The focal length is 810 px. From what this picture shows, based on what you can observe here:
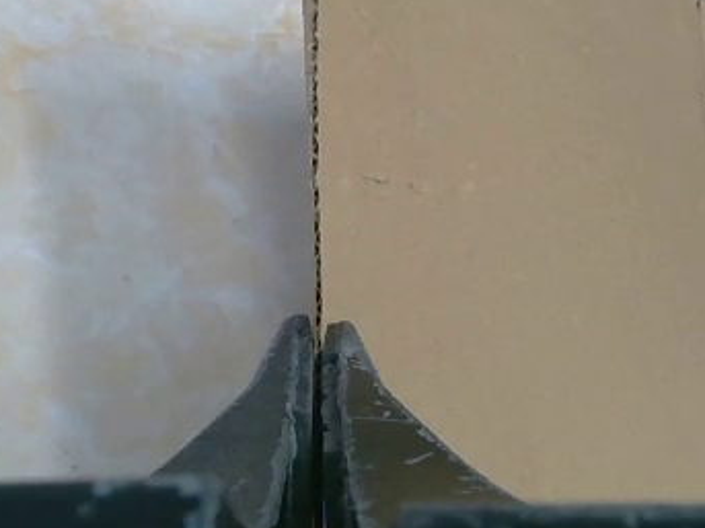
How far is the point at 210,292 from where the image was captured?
1.086ft

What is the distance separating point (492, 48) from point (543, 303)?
0.272ft

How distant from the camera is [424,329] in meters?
0.209

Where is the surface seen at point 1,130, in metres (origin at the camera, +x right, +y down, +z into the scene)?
(-0.146, -0.055, 0.326)

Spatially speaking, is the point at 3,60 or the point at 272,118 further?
the point at 272,118

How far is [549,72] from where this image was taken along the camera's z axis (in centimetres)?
28.0

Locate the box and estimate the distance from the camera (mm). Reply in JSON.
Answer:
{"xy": [521, 200], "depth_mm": 253}

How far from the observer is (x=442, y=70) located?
236mm

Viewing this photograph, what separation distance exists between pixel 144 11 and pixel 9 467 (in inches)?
9.98

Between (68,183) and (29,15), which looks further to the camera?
(29,15)

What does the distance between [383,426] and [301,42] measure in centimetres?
40.4

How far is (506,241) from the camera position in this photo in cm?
24.3

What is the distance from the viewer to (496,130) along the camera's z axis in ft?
0.819

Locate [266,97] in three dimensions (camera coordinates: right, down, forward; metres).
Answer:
(-0.046, -0.088, 0.419)

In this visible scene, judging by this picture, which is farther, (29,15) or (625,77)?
(29,15)

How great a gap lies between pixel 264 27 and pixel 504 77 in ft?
0.758

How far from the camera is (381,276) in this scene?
0.662 ft

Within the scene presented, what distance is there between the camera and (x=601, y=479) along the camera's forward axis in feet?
0.835
